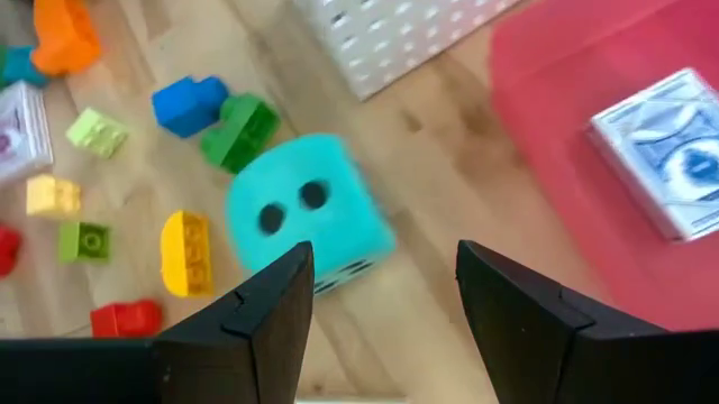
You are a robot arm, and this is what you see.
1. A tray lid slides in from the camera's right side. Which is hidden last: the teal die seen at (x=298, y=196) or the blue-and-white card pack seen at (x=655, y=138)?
the teal die
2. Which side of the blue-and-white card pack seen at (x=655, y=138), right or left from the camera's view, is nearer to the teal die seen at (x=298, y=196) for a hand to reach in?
left
